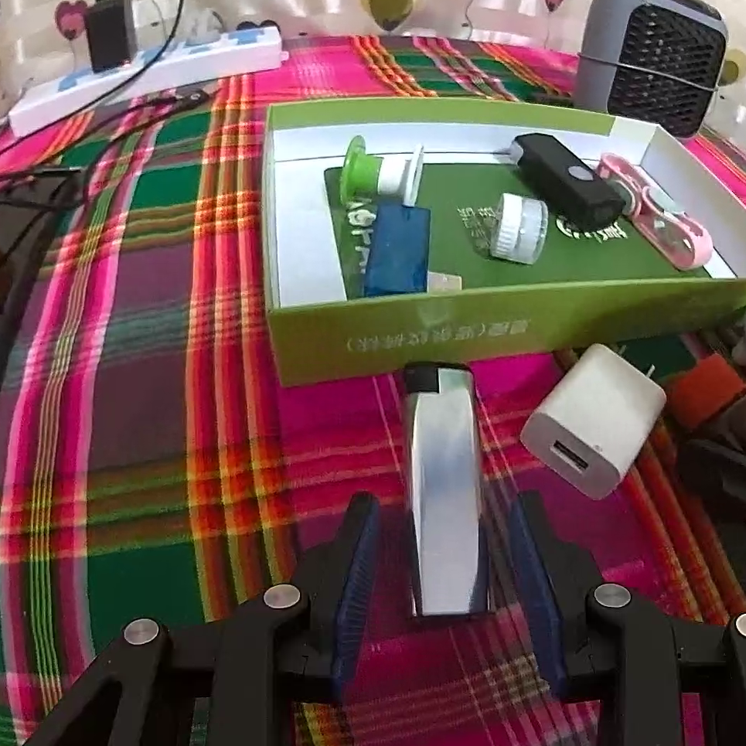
camera depth of the white power strip: 11.7 inches.
object width the silver lighter: 0.8 inches.
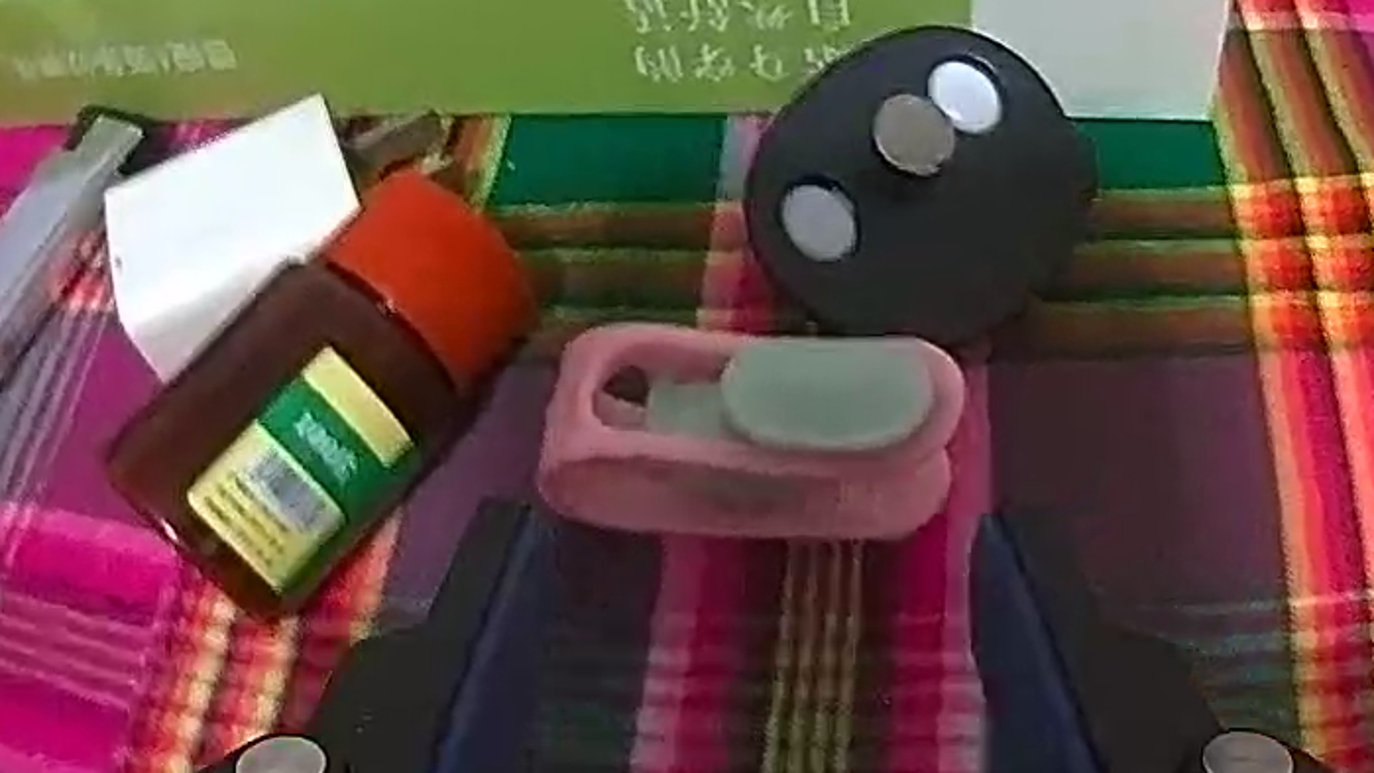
camera depth of the pink clip near (633, 475): 5.2 inches.
object width the red cap: 0.6 inches.
